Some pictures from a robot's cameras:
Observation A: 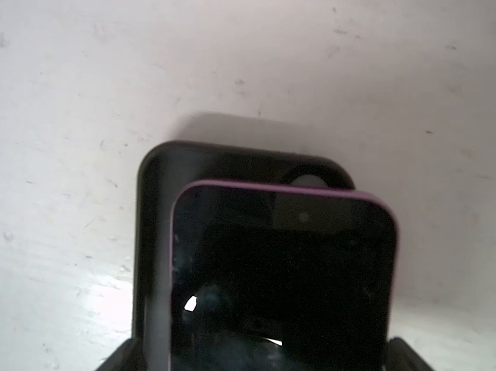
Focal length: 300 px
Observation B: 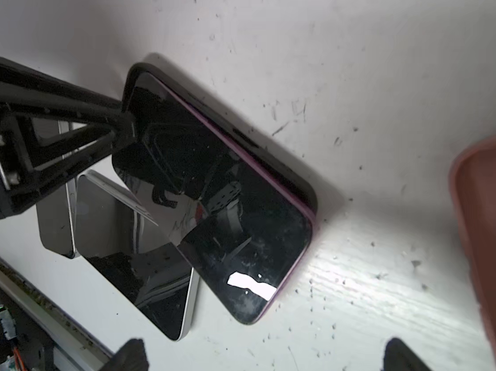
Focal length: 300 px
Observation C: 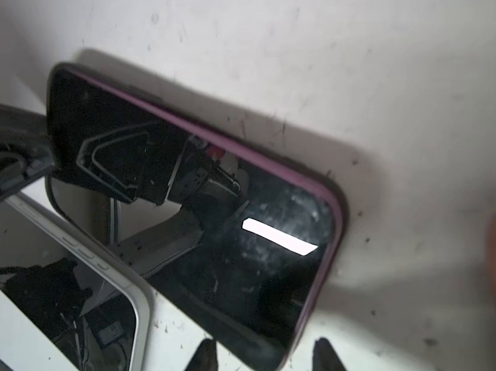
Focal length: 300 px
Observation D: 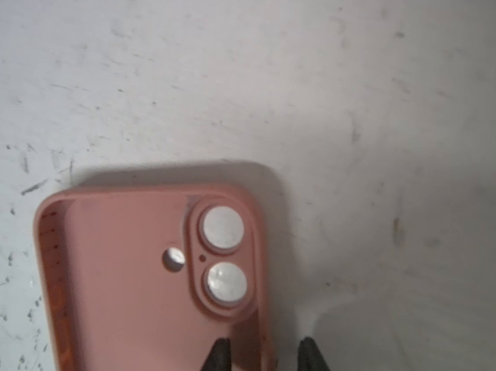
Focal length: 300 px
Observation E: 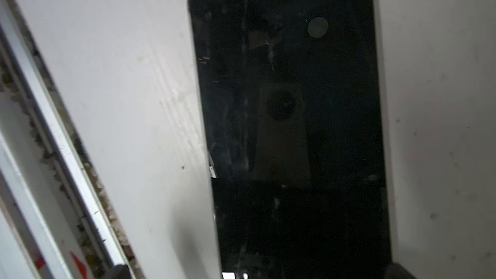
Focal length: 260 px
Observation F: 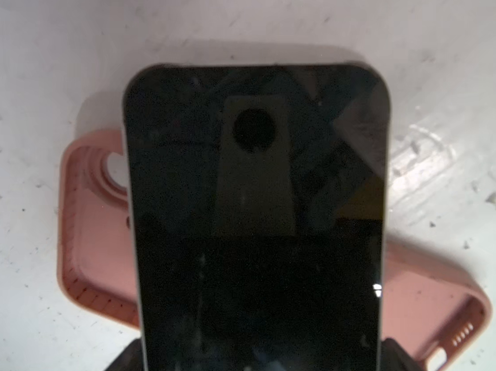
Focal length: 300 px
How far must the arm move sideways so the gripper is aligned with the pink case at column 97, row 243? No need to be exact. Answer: Left 0.06 metres
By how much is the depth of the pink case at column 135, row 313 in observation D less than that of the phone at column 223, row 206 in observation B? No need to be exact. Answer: 0.07 metres
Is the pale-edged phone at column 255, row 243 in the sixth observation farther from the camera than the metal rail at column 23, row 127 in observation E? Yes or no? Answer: No
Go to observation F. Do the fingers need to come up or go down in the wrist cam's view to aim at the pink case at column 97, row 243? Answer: Up
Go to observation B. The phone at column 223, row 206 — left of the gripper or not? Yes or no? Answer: Yes
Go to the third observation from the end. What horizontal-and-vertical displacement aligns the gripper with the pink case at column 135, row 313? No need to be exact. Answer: Left 0.04 metres; up 0.00 metres
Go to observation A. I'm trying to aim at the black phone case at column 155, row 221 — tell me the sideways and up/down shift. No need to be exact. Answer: Left 0.04 metres; up 0.03 metres
